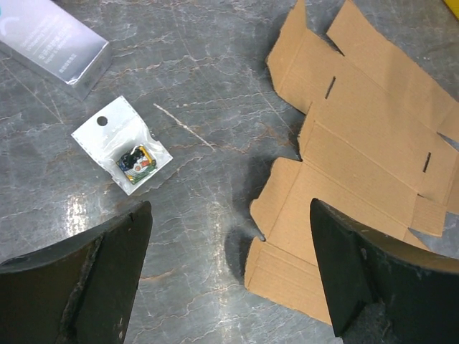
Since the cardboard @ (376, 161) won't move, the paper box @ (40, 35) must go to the right in the image to meet it.
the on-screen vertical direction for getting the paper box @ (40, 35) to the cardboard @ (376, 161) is down
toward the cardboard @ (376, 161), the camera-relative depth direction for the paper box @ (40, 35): farther
